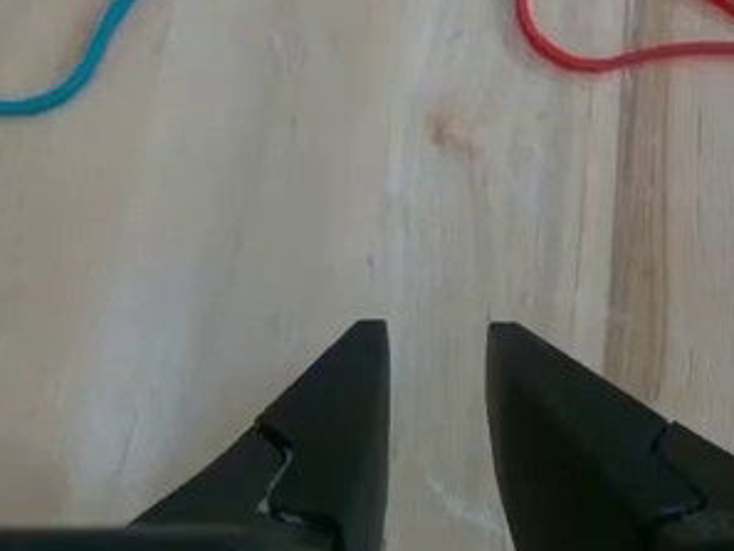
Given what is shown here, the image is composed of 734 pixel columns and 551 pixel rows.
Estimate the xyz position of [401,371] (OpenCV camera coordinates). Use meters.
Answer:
(0.006, 0.016, 0.140)

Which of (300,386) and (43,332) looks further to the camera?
(43,332)

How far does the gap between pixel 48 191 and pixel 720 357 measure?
12.3 centimetres

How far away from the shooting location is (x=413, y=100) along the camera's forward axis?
149 mm

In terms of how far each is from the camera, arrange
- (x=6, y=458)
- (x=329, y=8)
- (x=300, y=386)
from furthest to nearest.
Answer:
1. (x=329, y=8)
2. (x=6, y=458)
3. (x=300, y=386)

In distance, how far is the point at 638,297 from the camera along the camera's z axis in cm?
14.8

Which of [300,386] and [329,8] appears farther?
[329,8]

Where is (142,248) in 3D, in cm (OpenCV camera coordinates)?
(-3.8, -0.5, 13.8)

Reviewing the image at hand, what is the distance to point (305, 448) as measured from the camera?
0.228 ft

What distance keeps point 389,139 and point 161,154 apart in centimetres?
4.1

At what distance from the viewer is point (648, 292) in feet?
0.486

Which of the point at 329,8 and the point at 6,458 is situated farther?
the point at 329,8

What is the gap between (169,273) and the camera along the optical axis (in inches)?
5.42

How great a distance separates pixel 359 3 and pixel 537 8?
3.6cm

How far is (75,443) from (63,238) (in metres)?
0.034

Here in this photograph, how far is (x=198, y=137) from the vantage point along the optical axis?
0.468 ft

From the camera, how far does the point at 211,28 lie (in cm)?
14.7

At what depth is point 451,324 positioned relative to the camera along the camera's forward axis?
5.60 inches

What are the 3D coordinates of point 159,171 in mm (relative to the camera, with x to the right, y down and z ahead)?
(-36, -18, 141)

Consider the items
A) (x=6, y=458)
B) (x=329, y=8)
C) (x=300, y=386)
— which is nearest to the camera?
(x=300, y=386)

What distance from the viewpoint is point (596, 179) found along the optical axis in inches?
5.94

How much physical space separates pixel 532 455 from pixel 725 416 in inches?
2.90
